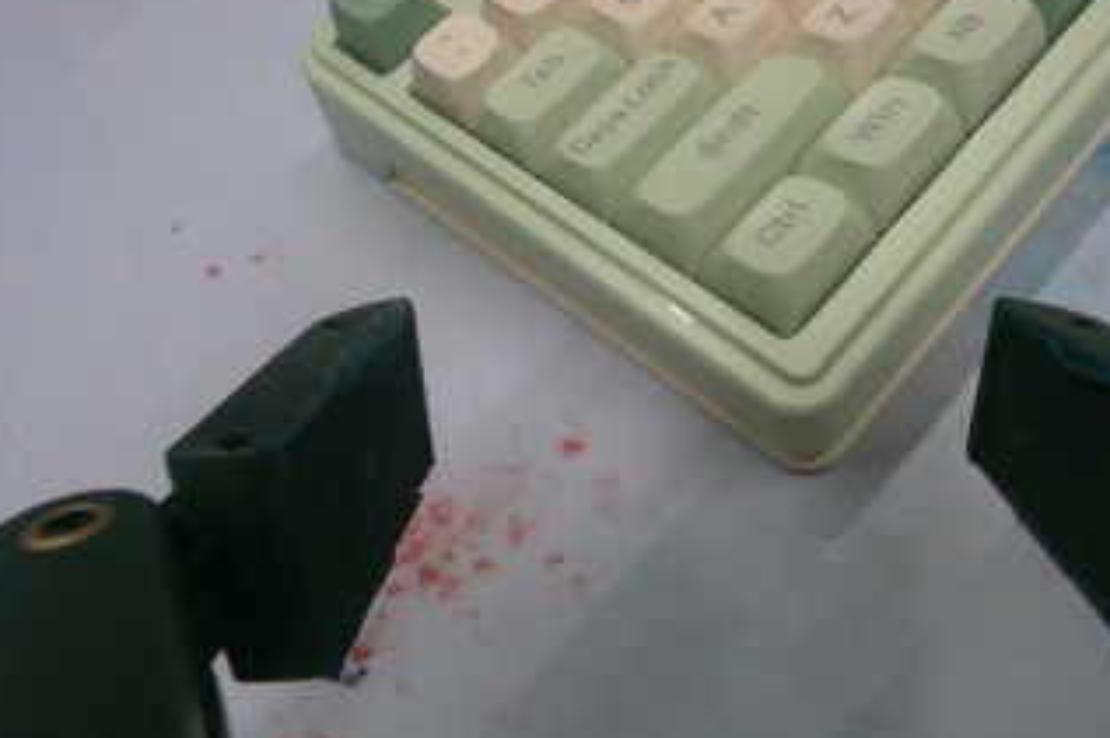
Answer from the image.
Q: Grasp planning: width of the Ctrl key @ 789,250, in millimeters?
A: 22mm
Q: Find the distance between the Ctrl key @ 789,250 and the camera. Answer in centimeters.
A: 11.0cm
